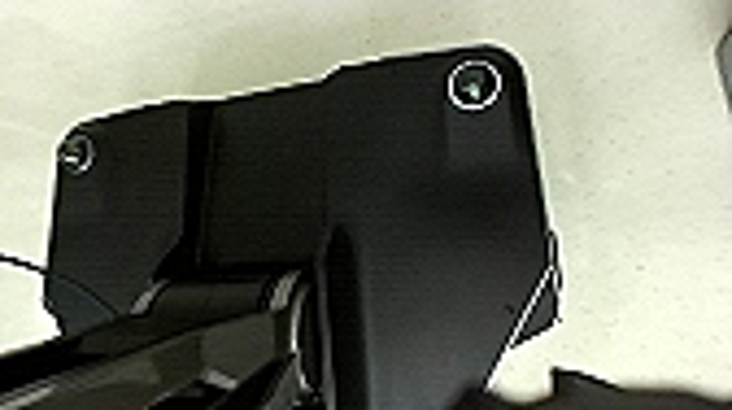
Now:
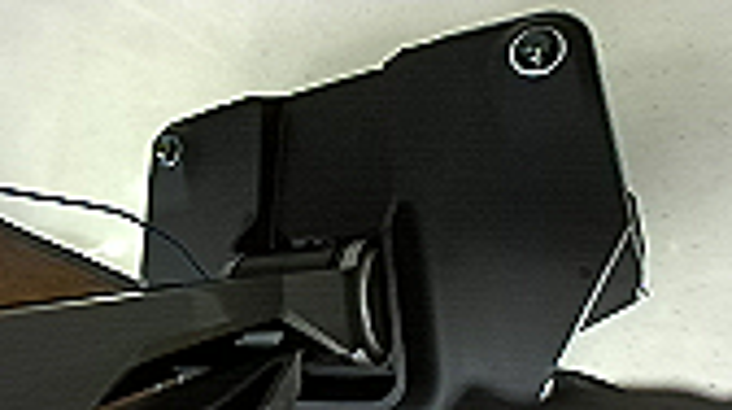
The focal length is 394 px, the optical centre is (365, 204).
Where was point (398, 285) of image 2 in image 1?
[330, 319]
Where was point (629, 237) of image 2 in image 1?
[550, 275]
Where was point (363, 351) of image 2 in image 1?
[291, 394]
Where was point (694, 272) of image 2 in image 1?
[604, 290]
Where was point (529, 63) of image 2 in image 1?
[466, 97]
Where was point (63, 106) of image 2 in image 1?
out of view
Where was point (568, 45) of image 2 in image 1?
[502, 82]
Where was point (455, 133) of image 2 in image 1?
[393, 162]
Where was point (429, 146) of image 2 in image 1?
[367, 173]
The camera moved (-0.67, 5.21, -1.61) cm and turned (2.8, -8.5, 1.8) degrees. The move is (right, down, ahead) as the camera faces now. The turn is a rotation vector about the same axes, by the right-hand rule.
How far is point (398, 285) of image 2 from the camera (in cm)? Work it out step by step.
In image 1: (330, 319)
Lens distortion: small
With the camera's turn undone = (330, 319) rotated by (-2.8, 8.5, -1.8) degrees = (392, 340)
Shift in y = 340 - 285 = 55 px
Pixels from centre = 340 - 204 = 136 px
Depth = (focal length * move down - pixels from centre * move ahead) / shift = (394 * 5.21 - 136 * (-1.61)) / 55 = (2052.74 - (-218.96)) / 55 = 2271.7 / 55 = 41.3 cm
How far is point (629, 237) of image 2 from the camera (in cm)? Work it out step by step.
In image 1: (550, 275)
Lens distortion: small
With the camera's turn undone = (550, 275) rotated by (-2.8, 8.5, -1.8) degrees = (633, 295)
Shift in y = 295 - 237 = 58 px
Pixels from centre = 295 - 204 = 91 px
Depth = (focal length * move down - pixels from centre * move ahead) / shift = (394 * 5.21 - 91 * (-1.61)) / 58 = (2052.74 - (-146.51)) / 58 = 2199.25 / 58 = 37.9 cm
